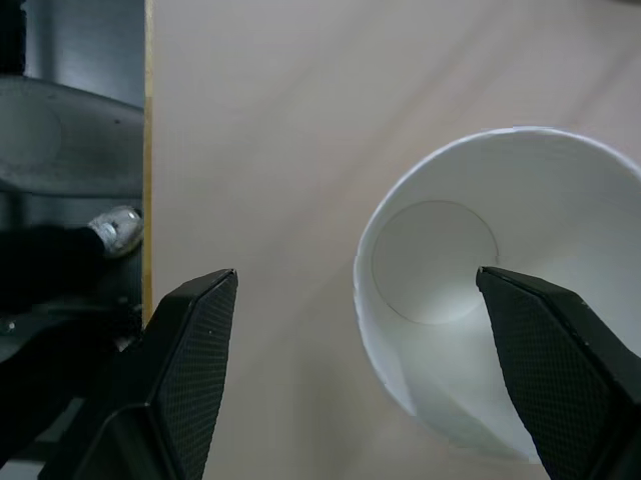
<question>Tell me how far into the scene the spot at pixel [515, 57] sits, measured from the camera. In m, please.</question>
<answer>0.169 m.</answer>
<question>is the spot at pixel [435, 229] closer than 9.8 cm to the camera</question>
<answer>No.</answer>
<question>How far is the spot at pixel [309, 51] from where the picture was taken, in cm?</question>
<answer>17.3 cm.</answer>
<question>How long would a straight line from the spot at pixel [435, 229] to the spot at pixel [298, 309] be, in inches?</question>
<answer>2.8 in.</answer>
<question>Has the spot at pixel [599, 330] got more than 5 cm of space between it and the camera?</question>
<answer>Yes.</answer>
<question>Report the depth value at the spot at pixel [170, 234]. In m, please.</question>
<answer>0.181 m.</answer>
